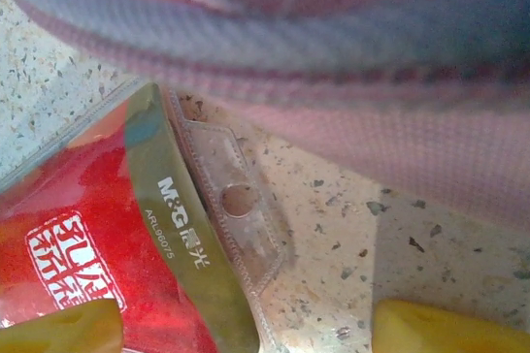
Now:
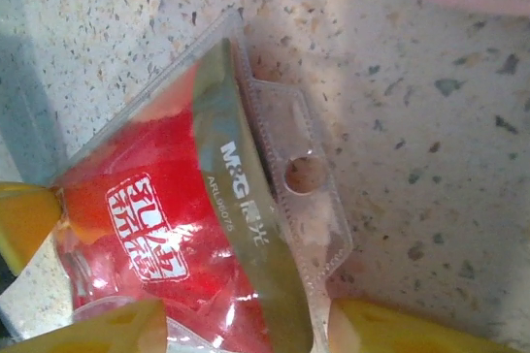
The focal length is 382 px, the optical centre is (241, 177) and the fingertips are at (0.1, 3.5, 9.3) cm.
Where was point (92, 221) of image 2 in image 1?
[7, 267]
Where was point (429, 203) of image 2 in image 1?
[356, 296]
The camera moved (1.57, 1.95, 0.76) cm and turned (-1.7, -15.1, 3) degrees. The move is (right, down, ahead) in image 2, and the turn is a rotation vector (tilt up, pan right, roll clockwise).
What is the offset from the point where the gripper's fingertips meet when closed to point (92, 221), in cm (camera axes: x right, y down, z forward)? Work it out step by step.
Match in image 1: (7, 267)
Lens distortion: small
Without the rotation = (7, 267) rotated by (1.7, 15.1, -3) degrees = (134, 254)
Shift in x = 134 - 92 = 42 px
Pixels from centre = 134 - 241 = -107 px
Depth = (focal length * move right - pixels from centre * move ahead) / shift = (382 * 1.57 - (-107) * 0.76) / 42 = (599.74 - (-81.32)) / 42 = 681.06 / 42 = 16.2 cm
Right of the camera = (x - centre x) * depth / focal length = (92 - 241) * 16.2 / 382 = -6.3 cm
Down from the camera = (y - centre y) * depth / focal length = (221 - 177) * 16.2 / 382 = 1.9 cm
From the fingertips = (right, down, depth) - fingertips = (-6.3, 1.9, 16.2) - (0.1, 3.5, 9.3) = (-6.4, -1.6, 6.9) cm
Is that point where the fingertips would close? no
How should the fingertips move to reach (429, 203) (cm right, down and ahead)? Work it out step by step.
Match in image 1: (356, 296)
Lens distortion: small
Without the rotation = (356, 296) rotated by (1.7, 15.1, -3) degrees = (483, 288)
Shift in y = 288 - 203 = 85 px
Pixels from centre = 288 - 177 = 111 px
Depth = (focal length * move down - pixels from centre * move ahead) / shift = (382 * 1.95 - 111 * 0.76) / 85 = (744.9 - 84.36) / 85 = 660.54 / 85 = 7.8 cm
Right of the camera = (x - centre x) * depth / focal length = (429 - 241) * 7.8 / 382 = 3.8 cm
Down from the camera = (y - centre y) * depth / focal length = (203 - 177) * 7.8 / 382 = 0.5 cm
From the fingertips = (right, down, depth) - fingertips = (3.8, 0.5, 7.8) - (0.1, 3.5, 9.3) = (3.7, -3.0, -1.5) cm
Is that point where the fingertips would close? no
